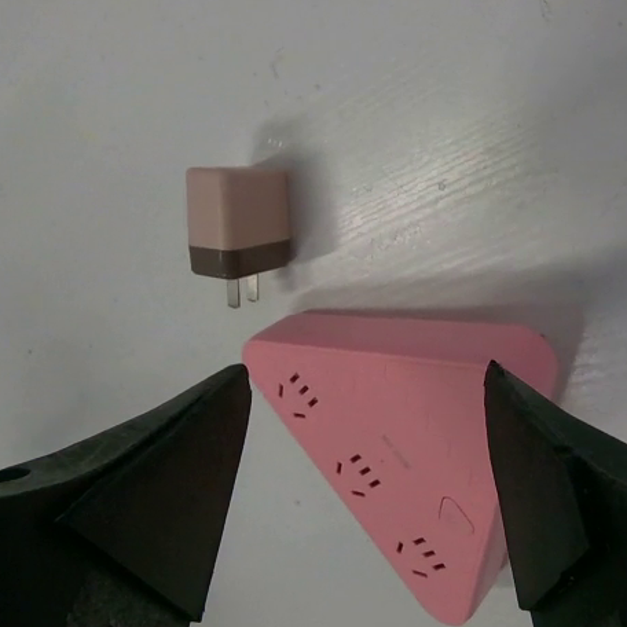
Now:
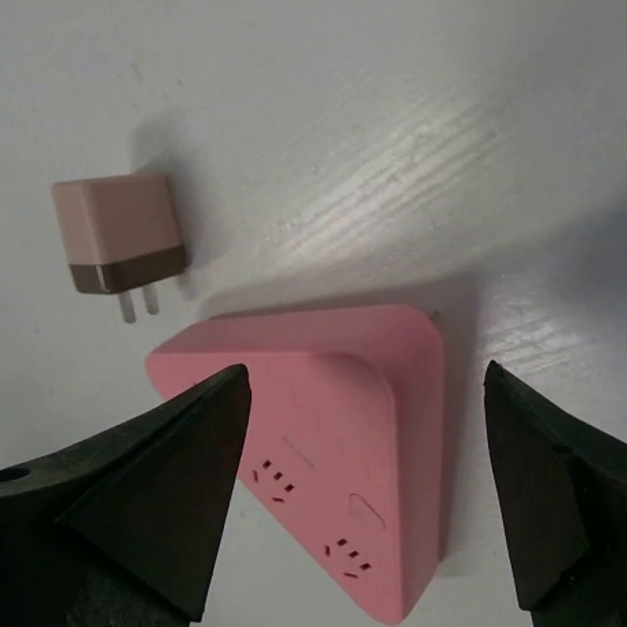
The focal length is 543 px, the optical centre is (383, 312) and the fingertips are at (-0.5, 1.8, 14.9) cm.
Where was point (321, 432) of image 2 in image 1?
[427, 435]
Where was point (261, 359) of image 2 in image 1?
[359, 358]
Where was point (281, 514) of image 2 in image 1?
[357, 508]
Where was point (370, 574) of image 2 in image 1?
[442, 574]
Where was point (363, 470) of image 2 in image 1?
[465, 476]
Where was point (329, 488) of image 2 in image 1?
[421, 489]
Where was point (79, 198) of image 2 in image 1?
[214, 186]
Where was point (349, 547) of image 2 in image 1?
[426, 547]
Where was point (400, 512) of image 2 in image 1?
[493, 519]
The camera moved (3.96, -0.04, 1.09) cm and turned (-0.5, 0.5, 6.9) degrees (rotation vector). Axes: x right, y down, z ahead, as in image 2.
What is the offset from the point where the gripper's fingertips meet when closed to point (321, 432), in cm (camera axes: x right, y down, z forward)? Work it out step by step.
Match in image 1: (427, 435)
Lens distortion: small
Without the rotation = (427, 435) rotated by (0.5, -0.5, -6.9) degrees = (436, 424)
Disparity in x = 436 - 321 = 115 px
Pixels from centre = 436 - 383 = 53 px
Depth = (focal length × move right - pixels from centre × move ahead) / disparity = (543 × 3.96 - 53 × 1.09) / 115 = (2150.28 - 57.77) / 115 = 2092.51 / 115 = 18.2 cm
Right of the camera = (x - centre x) × depth / focal length = (321 - 383) × 18.2 / 543 = -2.1 cm
Down from the camera = (y - centre y) × depth / focal length = (432 - 312) × 18.2 / 543 = 4.0 cm
Offset = (right, down, depth) - fingertips = (-2.1, 4.0, 18.2) - (-0.5, 1.8, 14.9) = (-1.6, 2.2, 3.3) cm
Between the fingers? no
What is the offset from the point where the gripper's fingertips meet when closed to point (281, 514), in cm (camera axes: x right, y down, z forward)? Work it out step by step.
Match in image 1: (357, 508)
Lens distortion: small
Without the rotation = (357, 508) rotated by (0.5, -0.5, -6.9) degrees = (376, 505)
Disparity in x = 376 - 281 = 95 px
Pixels from centre = 376 - 383 = -7 px
Depth = (focal length × move right - pixels from centre × move ahead) / disparity = (543 × 3.96 - (-7) × 1.09) / 95 = (2150.28 - (-7.63)) / 95 = 2157.91 / 95 = 22.7 cm
Right of the camera = (x - centre x) × depth / focal length = (281 - 383) × 22.7 / 543 = -4.3 cm
Down from the camera = (y - centre y) × depth / focal length = (514 - 312) × 22.7 / 543 = 8.4 cm
Offset = (right, down, depth) - fingertips = (-4.3, 8.4, 22.7) - (-0.5, 1.8, 14.9) = (-3.8, 6.6, 7.8) cm
Between the fingers? no
